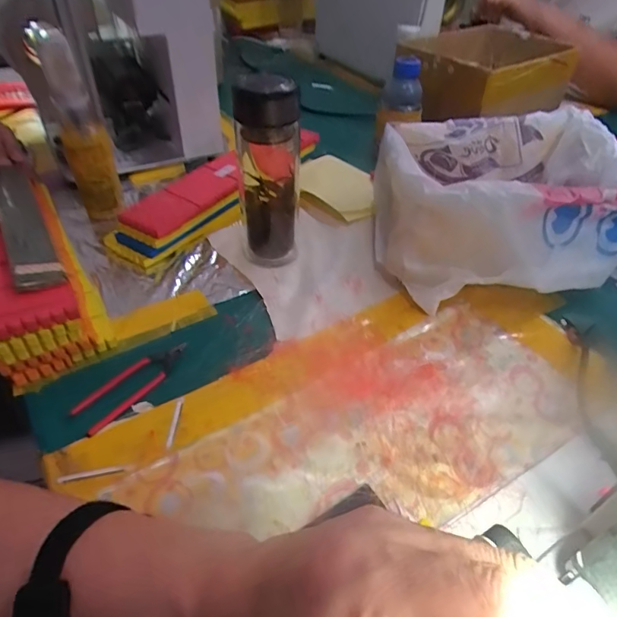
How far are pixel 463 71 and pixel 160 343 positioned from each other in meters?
0.66

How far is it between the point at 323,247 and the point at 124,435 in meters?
0.33

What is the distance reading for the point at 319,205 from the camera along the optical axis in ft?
2.18

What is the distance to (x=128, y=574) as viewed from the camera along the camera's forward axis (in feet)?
0.78

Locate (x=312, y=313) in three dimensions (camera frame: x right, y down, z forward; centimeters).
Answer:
(0.5, 0.5, 50.0)

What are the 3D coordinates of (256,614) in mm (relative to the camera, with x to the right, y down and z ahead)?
(-20, 120, 180)

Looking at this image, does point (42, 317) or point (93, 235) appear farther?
point (93, 235)

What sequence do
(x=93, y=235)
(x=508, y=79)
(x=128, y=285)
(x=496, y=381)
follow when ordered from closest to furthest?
(x=496, y=381)
(x=128, y=285)
(x=93, y=235)
(x=508, y=79)

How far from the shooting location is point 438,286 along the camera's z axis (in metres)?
0.49

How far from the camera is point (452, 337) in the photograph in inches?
19.15

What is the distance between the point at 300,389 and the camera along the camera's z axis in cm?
42.4

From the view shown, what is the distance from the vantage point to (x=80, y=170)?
28.11 inches

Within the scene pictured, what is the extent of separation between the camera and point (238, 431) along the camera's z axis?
39.6cm

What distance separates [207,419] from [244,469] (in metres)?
0.06

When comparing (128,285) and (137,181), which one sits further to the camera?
(137,181)

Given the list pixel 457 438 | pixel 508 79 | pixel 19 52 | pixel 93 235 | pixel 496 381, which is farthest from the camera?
pixel 19 52

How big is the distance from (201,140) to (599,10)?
1.14m

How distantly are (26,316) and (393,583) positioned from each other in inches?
16.18

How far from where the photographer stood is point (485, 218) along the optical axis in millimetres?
435

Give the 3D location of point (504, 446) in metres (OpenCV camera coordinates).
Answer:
(0.166, 0.117, 0.388)

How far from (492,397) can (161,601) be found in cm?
31.9

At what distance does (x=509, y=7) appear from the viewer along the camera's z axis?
1.08 m

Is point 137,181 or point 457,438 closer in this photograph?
point 457,438
